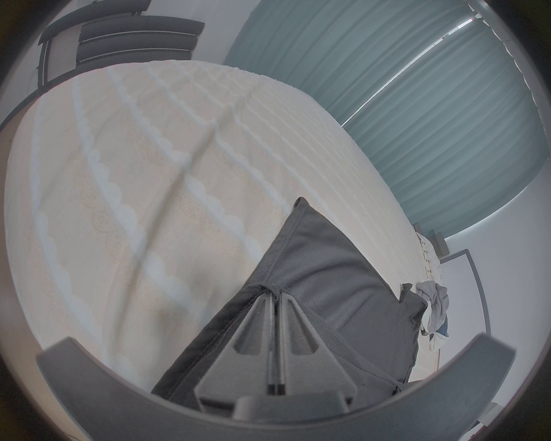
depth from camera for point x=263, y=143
0.243 m.
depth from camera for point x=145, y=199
0.106 m.
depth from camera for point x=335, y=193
0.310 m.
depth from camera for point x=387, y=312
0.233 m.
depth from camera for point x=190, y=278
0.107 m.
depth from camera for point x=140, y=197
0.104 m.
